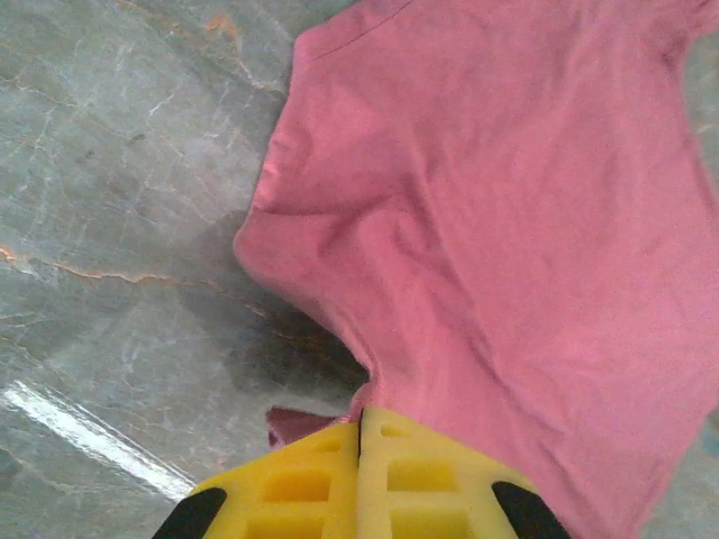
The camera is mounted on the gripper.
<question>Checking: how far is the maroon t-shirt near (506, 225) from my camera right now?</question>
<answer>Around 33 cm</answer>
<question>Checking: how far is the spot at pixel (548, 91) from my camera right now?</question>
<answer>Around 33 cm</answer>
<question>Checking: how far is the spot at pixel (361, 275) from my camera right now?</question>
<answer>Around 27 cm</answer>
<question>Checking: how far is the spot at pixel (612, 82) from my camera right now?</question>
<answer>Around 37 cm</answer>
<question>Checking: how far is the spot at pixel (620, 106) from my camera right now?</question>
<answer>Around 37 cm</answer>
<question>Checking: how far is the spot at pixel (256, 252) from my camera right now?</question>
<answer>Around 25 cm</answer>
